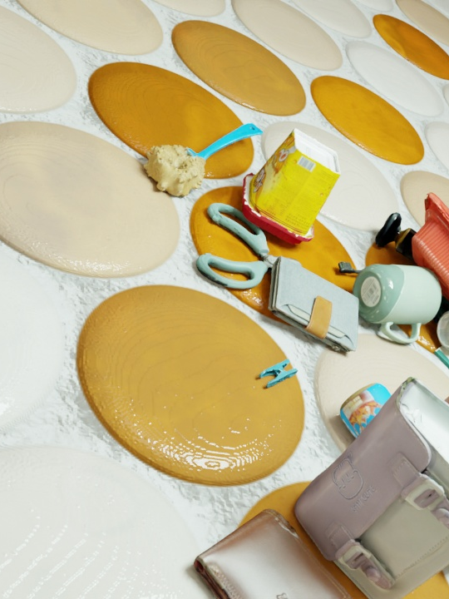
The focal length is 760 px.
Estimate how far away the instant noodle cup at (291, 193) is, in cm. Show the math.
Opposite edges: (316, 139), (265, 230)
Physical span parallel to the image plane ≈ 14.7 cm
Apparent span = √((316 − 265)² + (230 − 139)²) = 104 px
Depth = focal length × physical span ÷ apparent span = 760 × 14.7 ÷ 104 = 107.4 cm
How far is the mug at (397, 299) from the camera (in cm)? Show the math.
Opposite edges: (353, 293), (442, 293)
Physical span parallel to the image plane ≈ 12.5 cm
Apparent span = 442 − 353 = 89 px
Depth = focal length × physical span ÷ apparent span = 760 × 12.5 ÷ 89 = 106.7 cm
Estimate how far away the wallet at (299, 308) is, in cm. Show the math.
Opposite edges: (271, 279), (358, 330)
Physical span parallel to the image plane ≈ 13.1 cm
Apparent span = √((358 − 271)² + (330 − 279)²) = 101 px
Depth = focal length × physical span ÷ apparent span = 760 × 13.1 ÷ 101 = 98.6 cm
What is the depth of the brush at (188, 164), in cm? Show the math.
Opposite edges: (144, 164), (261, 135)
Physical span parallel to the image plane ≈ 17.5 cm
Apparent span = √((261 − 144)² + (164 − 135)²) = 121 px
Depth = focal length × physical span ÷ apparent span = 760 × 17.5 ÷ 121 = 109.9 cm
